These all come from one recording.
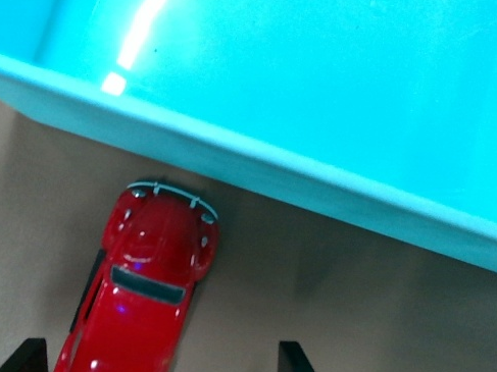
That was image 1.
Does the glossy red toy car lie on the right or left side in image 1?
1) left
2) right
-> 1
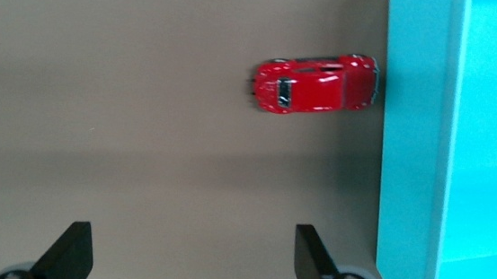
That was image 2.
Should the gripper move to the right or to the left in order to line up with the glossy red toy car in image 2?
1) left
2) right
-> 2
